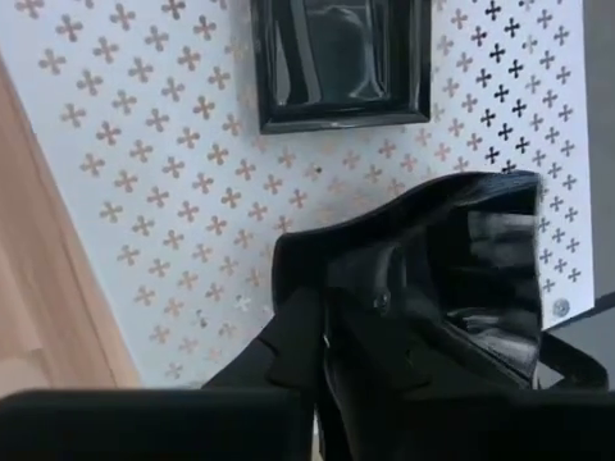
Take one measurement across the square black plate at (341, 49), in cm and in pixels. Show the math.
Physical span ≈ 6.1 cm
Opposite edges: (256, 67), (429, 67)
Apparent span = 429 − 256 = 173 px
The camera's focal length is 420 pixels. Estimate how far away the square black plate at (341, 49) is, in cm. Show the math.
Depth = focal length × physical span ÷ apparent span = 420 × 6.1 ÷ 173 = 14.8 cm
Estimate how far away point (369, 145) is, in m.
0.161
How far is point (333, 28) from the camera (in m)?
0.142
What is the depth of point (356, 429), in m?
0.080
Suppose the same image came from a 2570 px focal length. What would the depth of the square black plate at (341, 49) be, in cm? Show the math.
Depth = focal length × physical span ÷ apparent span = 2570 × 6.1 ÷ 173 = 90.6 cm
